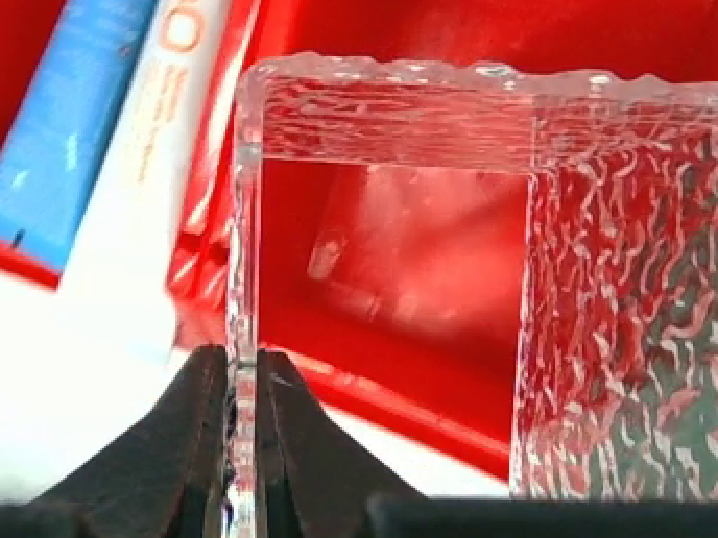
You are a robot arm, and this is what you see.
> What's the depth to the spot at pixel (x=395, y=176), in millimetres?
Somewhere near 292 mm.
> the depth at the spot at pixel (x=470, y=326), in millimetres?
It's about 297 mm away.
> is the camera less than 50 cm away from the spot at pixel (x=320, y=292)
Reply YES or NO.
YES
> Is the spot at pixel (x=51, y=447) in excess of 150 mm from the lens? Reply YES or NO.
YES
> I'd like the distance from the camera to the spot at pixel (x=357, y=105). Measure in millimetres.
Around 143 mm.
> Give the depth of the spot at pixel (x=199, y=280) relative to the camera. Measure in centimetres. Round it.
It's roughly 24 cm from the lens.
